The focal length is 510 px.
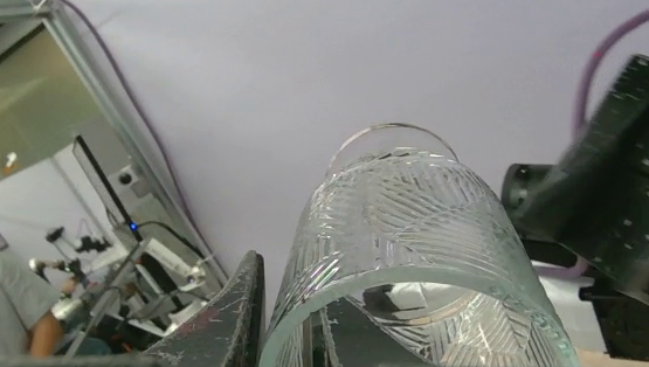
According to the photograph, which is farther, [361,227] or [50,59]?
[50,59]

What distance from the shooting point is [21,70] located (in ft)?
12.727

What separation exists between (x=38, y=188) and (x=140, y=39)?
331.1cm

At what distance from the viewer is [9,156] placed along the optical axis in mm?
4005

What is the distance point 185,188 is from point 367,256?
3.051 ft

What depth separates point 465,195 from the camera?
0.435 feet

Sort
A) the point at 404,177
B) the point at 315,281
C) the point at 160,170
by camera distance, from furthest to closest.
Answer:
the point at 160,170, the point at 404,177, the point at 315,281

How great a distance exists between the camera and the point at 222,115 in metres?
0.917

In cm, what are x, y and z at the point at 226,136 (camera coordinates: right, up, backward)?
(-18.2, 8.7, -92.9)

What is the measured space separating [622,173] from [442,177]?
0.382 ft

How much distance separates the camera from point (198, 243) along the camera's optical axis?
1.011 m

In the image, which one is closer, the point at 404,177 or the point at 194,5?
the point at 404,177

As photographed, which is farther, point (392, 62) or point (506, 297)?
point (392, 62)

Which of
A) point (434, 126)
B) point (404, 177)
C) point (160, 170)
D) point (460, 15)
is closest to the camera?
point (404, 177)

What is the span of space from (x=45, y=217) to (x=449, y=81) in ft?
11.993

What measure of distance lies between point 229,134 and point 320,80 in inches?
7.96

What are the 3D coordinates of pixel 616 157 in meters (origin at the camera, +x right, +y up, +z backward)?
(0.120, 0.011, -0.211)

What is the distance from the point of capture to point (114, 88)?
0.936 metres

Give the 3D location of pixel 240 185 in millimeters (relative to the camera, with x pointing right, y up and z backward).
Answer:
(-161, -4, -961)

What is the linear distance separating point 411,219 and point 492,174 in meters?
0.775

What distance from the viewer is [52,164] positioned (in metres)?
3.685

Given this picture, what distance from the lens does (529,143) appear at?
81.8 cm

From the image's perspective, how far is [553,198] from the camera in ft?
0.689
